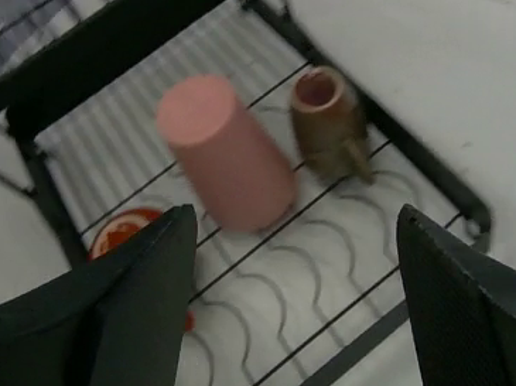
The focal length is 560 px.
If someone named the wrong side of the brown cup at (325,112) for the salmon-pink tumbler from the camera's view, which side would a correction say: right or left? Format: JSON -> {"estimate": "left"}
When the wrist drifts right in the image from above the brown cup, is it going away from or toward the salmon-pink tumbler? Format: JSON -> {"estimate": "away from"}
